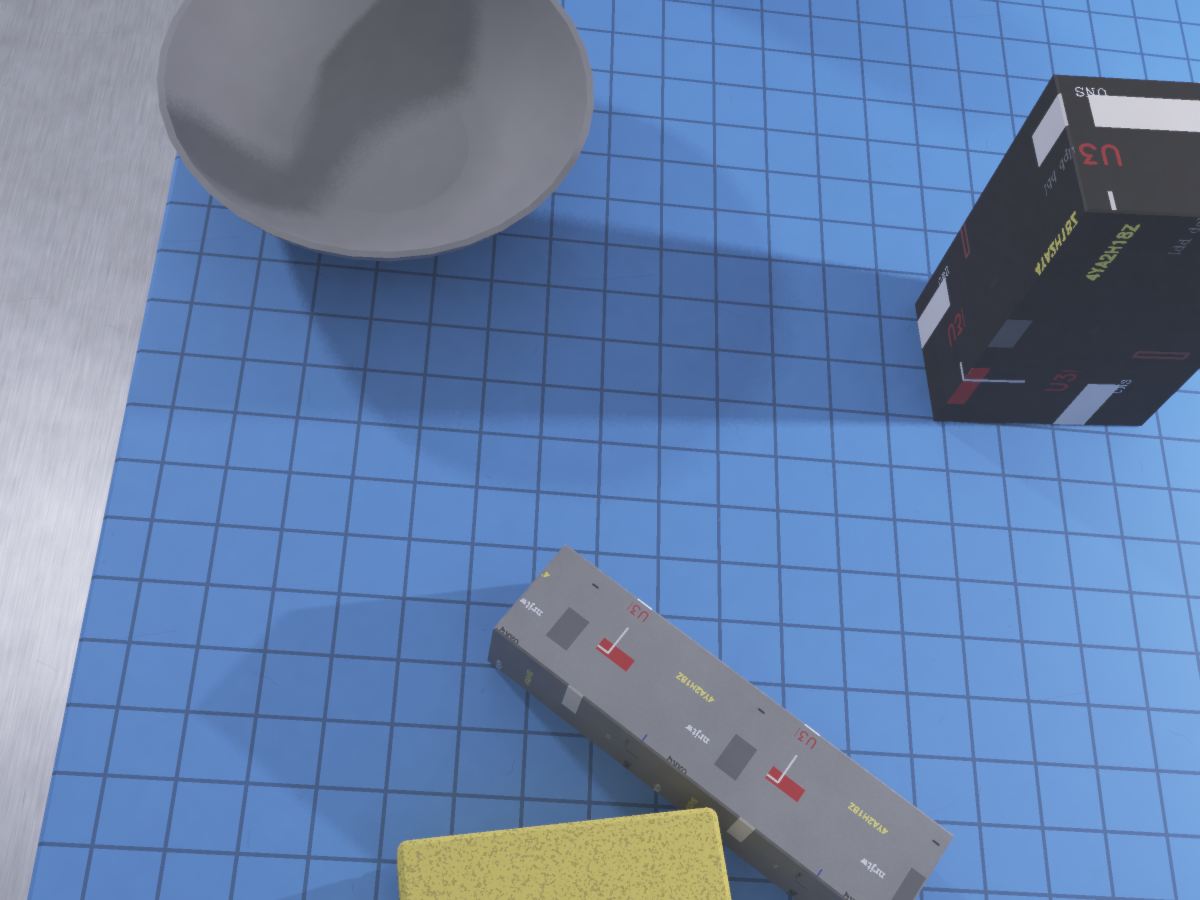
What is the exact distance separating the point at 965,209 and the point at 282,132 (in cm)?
31.9

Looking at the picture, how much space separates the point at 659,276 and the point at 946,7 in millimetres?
234

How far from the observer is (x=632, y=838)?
0.488 metres

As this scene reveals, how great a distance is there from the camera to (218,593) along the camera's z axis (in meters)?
0.548

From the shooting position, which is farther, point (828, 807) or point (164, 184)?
point (164, 184)

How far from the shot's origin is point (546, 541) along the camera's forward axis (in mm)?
575

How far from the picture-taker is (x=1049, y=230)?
51.2 cm

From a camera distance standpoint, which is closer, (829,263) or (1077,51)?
(829,263)

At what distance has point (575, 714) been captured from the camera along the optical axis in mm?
528

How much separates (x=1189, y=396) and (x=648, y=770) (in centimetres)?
31.2

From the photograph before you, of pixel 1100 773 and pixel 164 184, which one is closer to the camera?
pixel 1100 773

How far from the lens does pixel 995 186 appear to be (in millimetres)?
561

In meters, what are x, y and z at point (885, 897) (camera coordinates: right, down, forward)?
(0.098, 0.154, 0.491)

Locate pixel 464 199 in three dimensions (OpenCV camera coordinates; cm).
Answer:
(-6.0, -11.2, 63.8)

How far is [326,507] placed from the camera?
56.9cm

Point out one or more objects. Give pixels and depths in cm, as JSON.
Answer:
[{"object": "bowl", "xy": [376, 116], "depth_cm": 65.3}]

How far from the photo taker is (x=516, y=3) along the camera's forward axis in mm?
653

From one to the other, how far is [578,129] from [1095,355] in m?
0.235
